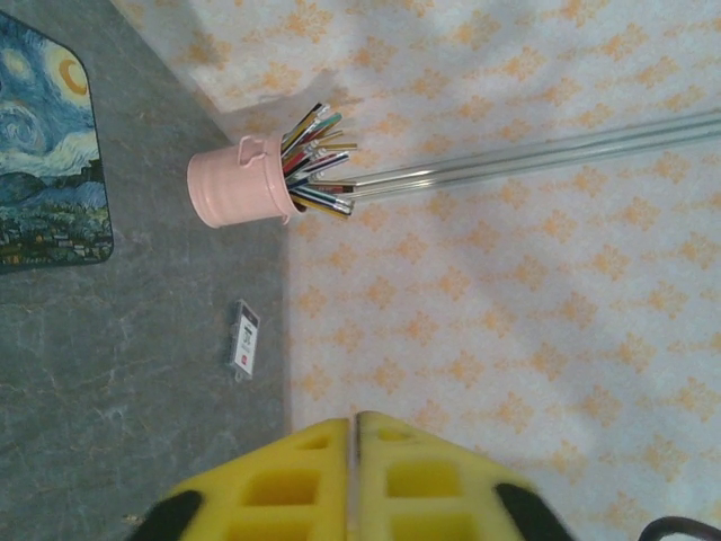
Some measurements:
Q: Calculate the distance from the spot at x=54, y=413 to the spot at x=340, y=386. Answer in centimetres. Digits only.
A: 48.1
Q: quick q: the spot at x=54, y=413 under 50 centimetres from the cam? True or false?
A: True.
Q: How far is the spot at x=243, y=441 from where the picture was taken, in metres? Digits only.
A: 0.547
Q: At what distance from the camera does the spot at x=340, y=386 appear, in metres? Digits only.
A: 0.734
